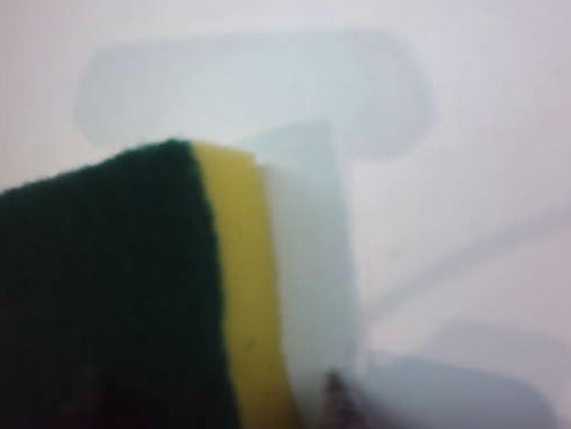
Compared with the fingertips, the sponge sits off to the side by 1.0 inches to the left.
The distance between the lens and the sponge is 3.7 inches.
